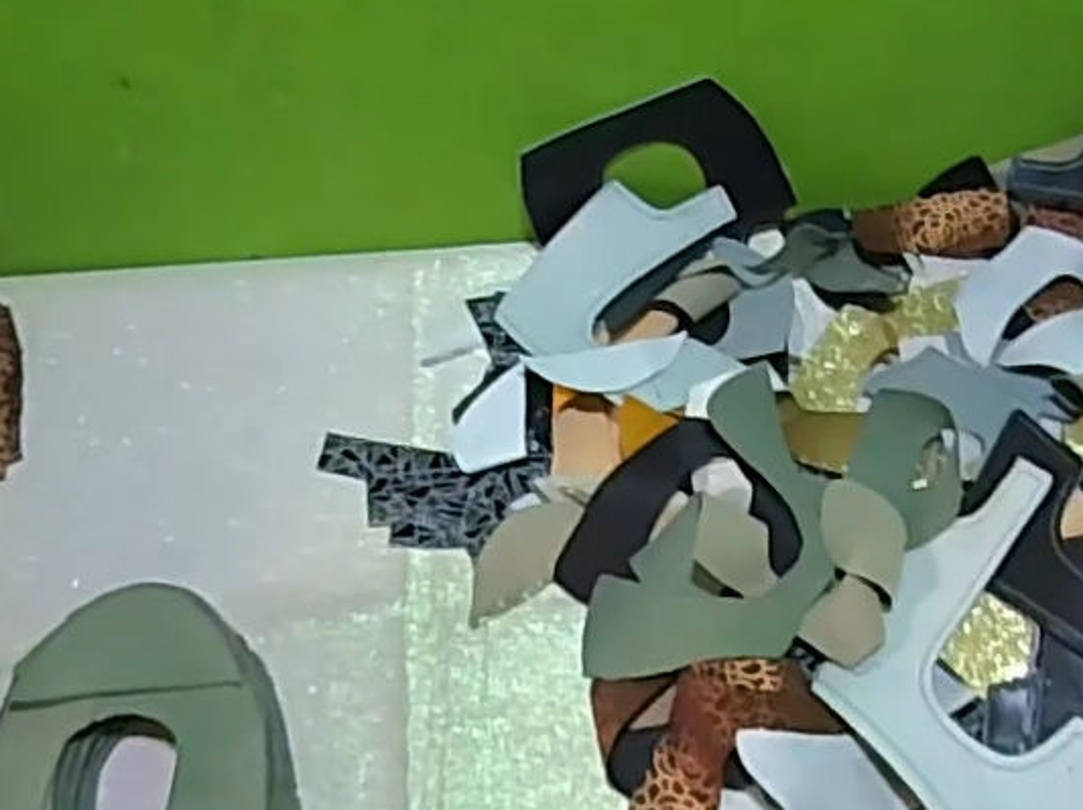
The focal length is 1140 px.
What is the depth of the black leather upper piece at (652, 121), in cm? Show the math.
Endpoints: (528, 222), (771, 141)
True size ≈ 17.7 cm
Size in pixels = sqrt((771 - 528)^2 + (222 - 141)^2) = 256 px
Distance from the camera = focal length * true size / size in pixels = 1140 * 17.7 / 256 = 78.8 cm
